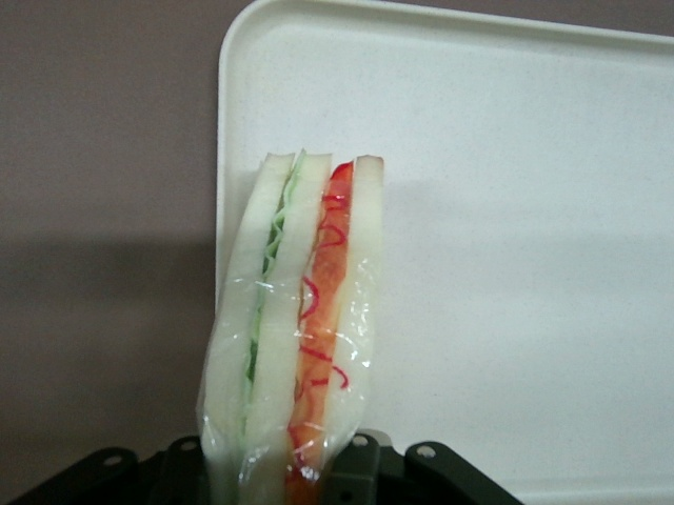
In this image, the depth of the wrapped sandwich near 300,326 is roughly 5 in.
The vector from the wrapped sandwich near 300,326 to point 438,445 has a length of 2 in.
The z-distance from the camera to point 418,248 is 8 in.
The direct distance between point 418,248 and point 196,322 works out to 5 in.
Between point 438,445 and point 196,322, the one lying at greater depth is point 196,322.
The z-distance from the camera to point 542,82 is 8 in.
